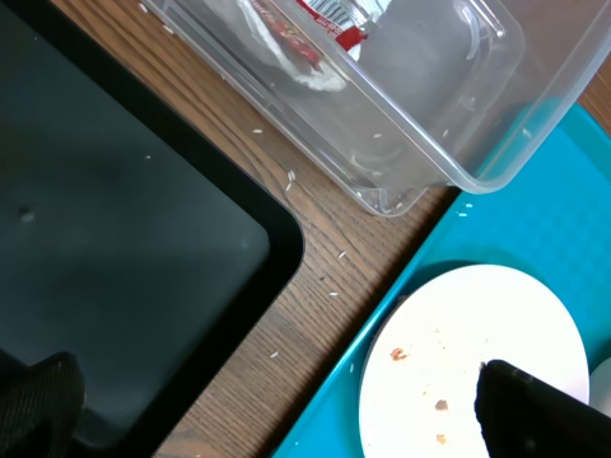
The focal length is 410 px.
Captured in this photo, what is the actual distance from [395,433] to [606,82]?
341 mm

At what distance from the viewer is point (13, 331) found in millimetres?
220

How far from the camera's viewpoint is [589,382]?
0.337 m

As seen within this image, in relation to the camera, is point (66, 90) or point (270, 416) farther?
point (270, 416)

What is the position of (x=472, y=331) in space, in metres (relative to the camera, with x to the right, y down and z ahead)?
(0.121, 0.074, 0.306)

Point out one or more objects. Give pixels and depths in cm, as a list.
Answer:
- black tray [26,191]: 22.3 cm

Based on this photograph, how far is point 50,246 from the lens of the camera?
0.227 meters

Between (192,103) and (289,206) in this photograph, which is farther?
(289,206)

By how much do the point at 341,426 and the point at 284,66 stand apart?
233 mm

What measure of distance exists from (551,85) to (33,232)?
29.5cm

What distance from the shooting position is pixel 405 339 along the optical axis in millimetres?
289

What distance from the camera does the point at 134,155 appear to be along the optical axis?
0.241 meters

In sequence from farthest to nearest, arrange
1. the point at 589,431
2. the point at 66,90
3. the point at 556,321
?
the point at 556,321 > the point at 66,90 > the point at 589,431

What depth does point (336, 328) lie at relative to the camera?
0.284m

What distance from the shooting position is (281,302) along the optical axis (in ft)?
0.891

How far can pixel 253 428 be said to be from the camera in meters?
0.264

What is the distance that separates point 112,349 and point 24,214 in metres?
0.092

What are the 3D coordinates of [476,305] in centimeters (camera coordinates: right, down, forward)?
(12.3, 5.5, 30.4)
